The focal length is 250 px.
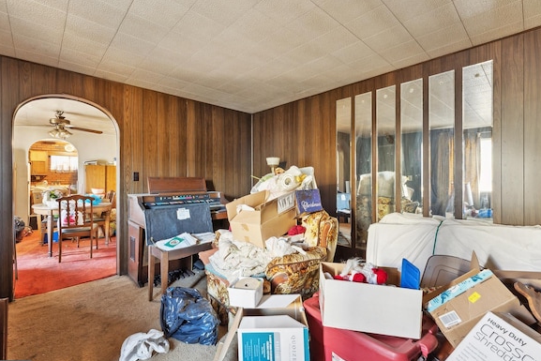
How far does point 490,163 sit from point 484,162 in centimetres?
5

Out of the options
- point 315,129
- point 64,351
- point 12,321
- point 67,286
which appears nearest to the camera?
point 64,351

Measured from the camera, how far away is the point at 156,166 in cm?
336

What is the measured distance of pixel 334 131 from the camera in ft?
11.2

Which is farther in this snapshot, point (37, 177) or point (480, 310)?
point (37, 177)

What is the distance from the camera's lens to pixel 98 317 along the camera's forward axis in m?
2.13

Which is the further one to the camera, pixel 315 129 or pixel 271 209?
pixel 315 129

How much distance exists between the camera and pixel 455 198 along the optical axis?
2.48m

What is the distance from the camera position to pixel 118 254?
120 inches

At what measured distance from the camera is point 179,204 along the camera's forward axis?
302cm

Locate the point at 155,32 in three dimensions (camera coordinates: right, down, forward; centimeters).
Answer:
(-95, -121, 204)

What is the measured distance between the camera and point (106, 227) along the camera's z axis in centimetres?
438

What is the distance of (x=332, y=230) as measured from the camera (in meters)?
2.17

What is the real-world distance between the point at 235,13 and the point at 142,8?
0.66 m

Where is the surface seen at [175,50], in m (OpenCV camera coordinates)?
(-0.89, -1.22, 2.34)

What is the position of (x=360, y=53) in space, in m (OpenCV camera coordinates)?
(0.88, -1.23, 2.47)

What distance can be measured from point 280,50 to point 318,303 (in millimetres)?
2154

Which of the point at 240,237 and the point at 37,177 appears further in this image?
the point at 37,177

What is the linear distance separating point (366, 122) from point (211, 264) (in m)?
2.44

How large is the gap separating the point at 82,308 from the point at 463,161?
151 inches

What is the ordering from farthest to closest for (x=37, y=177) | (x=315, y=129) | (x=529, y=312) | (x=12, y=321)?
(x=37, y=177), (x=315, y=129), (x=12, y=321), (x=529, y=312)

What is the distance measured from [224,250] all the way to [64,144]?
26.1 ft

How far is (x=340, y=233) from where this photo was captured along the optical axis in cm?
335
